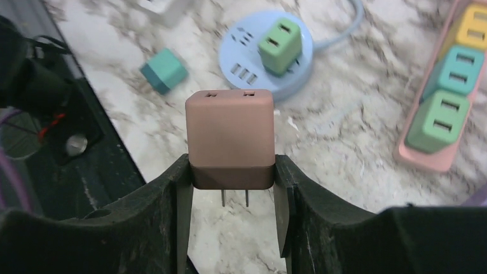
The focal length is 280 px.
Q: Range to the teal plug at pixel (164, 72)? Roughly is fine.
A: 0.33 metres.
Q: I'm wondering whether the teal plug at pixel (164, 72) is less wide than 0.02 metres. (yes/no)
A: No.
